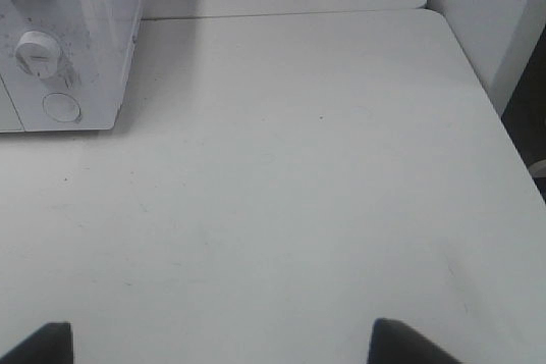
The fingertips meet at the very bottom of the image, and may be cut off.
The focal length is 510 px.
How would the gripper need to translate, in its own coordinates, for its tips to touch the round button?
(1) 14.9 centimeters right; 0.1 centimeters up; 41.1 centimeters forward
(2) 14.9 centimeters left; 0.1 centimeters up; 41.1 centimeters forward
(2)
